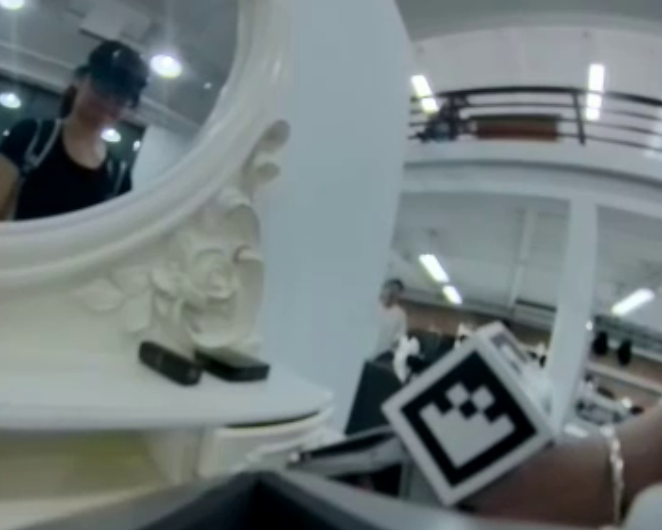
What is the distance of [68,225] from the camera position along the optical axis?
0.554ft

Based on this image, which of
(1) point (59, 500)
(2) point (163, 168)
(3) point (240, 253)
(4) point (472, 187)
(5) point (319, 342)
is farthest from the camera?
(4) point (472, 187)

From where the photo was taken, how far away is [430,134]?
298.4 centimetres

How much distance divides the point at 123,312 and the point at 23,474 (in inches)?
6.65

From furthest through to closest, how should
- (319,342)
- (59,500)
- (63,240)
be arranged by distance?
(319,342)
(63,240)
(59,500)

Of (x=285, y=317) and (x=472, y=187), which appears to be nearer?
(x=285, y=317)

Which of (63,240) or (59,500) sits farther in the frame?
(63,240)

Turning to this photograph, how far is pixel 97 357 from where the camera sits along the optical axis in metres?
0.184

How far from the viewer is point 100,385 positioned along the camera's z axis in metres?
0.140

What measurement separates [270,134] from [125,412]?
13.51 inches

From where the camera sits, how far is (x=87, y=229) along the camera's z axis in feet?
0.595

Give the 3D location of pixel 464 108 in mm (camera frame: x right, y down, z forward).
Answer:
(1424, -1640, 2927)

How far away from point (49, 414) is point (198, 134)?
0.991 feet

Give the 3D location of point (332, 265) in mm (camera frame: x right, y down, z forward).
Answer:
(4, 0, 617)

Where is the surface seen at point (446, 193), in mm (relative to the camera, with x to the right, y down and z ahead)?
(1062, -673, 2719)

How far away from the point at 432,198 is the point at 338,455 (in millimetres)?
2998

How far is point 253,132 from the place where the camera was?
0.327 meters

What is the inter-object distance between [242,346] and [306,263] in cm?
23.6

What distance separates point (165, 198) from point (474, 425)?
0.288m

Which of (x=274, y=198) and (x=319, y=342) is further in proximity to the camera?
(x=319, y=342)

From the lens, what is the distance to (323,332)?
61.1 cm

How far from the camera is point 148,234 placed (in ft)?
0.748

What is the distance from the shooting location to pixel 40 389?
0.103 metres
